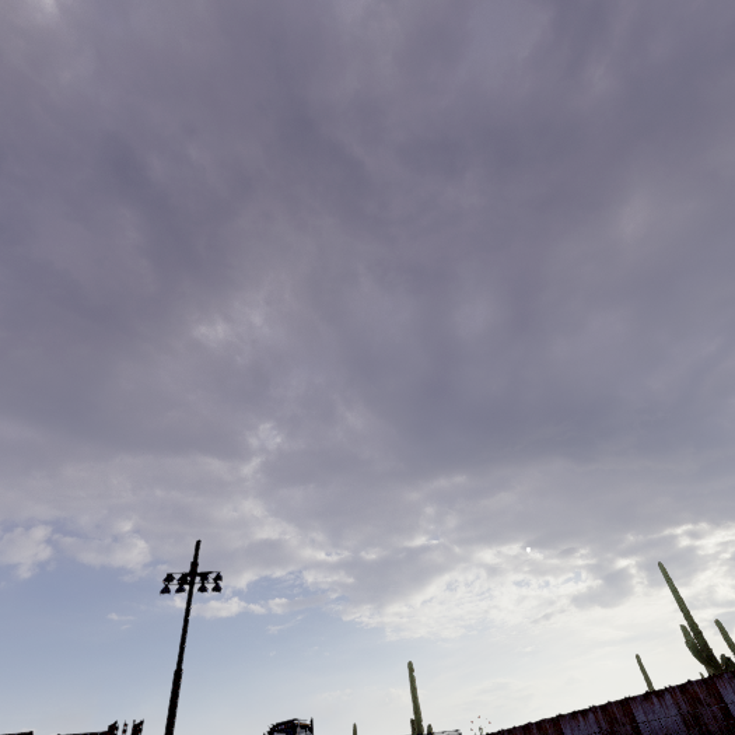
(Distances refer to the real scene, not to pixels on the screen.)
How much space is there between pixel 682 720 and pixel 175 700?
21234 mm

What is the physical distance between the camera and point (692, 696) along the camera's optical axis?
1782 cm

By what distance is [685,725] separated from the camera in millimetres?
17650

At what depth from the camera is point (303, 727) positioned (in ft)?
80.0

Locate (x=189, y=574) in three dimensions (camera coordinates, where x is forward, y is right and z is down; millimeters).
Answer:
(21609, -8392, 10038)

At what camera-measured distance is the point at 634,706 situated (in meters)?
19.3

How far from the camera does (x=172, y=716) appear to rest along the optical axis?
1806cm

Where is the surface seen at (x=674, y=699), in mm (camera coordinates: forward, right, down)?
(18269, 13356, 14525)

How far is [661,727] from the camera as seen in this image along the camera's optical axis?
18279 millimetres

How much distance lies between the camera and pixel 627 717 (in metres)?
19.4

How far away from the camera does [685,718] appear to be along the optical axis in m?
16.2

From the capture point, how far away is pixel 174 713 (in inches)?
715

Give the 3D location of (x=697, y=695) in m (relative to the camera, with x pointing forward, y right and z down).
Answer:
(17.67, 13.96, 13.92)
